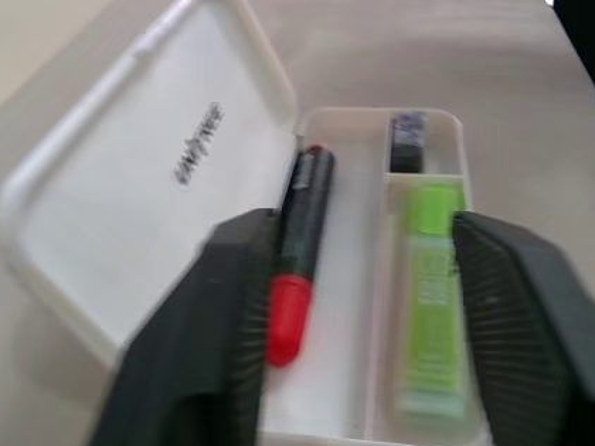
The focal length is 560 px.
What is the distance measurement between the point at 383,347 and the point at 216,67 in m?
0.143

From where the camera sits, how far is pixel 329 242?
0.825 feet

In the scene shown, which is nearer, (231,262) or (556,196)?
(231,262)

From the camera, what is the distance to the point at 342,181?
0.934ft

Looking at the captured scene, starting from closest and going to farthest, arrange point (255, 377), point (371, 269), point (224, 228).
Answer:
1. point (255, 377)
2. point (224, 228)
3. point (371, 269)

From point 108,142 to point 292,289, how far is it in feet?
0.280

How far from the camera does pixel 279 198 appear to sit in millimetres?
263

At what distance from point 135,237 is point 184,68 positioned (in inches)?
3.28

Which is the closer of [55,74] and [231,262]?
[231,262]

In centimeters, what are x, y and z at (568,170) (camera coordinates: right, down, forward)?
(13.9, -2.7, 27.9)

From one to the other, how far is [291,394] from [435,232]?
3.61 inches

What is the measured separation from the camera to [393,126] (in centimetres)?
30.1

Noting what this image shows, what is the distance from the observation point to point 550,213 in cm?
25.4

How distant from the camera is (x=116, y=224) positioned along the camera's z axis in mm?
171

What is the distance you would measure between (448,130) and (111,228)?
0.198 metres

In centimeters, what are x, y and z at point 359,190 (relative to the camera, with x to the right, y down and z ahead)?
(3.1, -1.6, 27.7)

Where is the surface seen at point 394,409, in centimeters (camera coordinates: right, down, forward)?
(3.1, 6.0, 18.2)

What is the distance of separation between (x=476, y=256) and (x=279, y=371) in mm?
126

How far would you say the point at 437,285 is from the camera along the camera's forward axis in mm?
215

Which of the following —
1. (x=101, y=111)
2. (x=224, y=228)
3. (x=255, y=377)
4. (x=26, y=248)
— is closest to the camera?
(x=255, y=377)

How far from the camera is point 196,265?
0.081 meters

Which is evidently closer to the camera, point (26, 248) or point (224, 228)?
point (224, 228)

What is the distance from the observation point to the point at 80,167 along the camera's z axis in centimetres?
16.2
